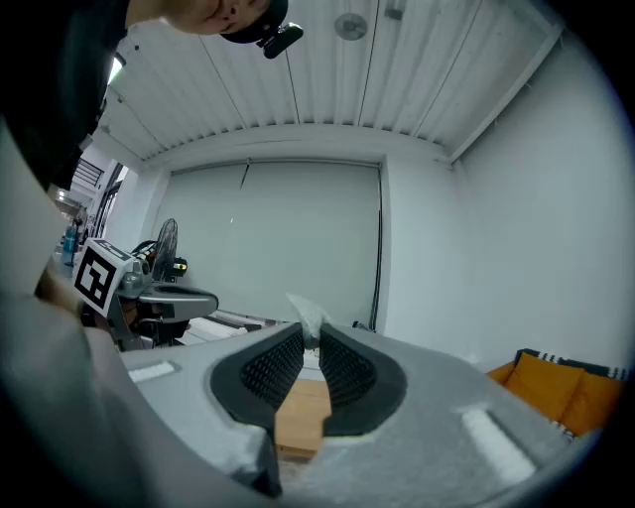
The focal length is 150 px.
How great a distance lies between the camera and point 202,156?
176.3 centimetres

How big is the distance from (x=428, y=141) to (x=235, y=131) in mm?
2484

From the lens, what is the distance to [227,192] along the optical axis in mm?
1819

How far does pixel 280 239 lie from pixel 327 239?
531 millimetres

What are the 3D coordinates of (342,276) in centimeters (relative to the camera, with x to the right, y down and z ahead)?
(27.4, 26.4, 154.1)

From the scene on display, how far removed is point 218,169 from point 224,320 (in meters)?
2.204

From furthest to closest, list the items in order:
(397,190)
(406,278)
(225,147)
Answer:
(225,147) > (397,190) > (406,278)

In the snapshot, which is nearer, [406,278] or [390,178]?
[406,278]

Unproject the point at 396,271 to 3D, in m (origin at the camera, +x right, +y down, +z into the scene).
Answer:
(0.724, 0.183, 1.257)

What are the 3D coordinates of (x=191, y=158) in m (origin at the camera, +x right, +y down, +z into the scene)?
(-2.044, -1.527, 1.785)

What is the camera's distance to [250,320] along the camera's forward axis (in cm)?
147.9

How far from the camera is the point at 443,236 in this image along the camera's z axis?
1284 mm

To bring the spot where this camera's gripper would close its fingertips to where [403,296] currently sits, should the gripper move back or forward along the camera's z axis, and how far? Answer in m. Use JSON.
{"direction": "forward", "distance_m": 1.097}

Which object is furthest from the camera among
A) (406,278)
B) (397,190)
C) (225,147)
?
(225,147)

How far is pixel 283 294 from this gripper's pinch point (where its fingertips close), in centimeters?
152.1

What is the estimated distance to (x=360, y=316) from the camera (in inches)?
57.25

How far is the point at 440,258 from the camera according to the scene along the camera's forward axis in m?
1.240

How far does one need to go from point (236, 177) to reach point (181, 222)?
112.3 cm

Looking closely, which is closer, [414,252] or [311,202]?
[414,252]

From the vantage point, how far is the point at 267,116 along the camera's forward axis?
53.20 inches

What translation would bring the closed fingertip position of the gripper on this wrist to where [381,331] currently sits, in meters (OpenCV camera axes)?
(0.640, 0.736, 1.184)

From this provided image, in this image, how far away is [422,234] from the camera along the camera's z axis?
1.309 metres

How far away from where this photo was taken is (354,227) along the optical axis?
162.6 centimetres

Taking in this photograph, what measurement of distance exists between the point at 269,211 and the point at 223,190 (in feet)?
2.815

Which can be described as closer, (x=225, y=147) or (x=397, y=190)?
(x=397, y=190)

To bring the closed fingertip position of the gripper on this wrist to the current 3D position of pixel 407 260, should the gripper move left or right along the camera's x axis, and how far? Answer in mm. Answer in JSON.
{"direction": "right", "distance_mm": 853}

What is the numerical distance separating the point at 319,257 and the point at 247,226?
949 mm
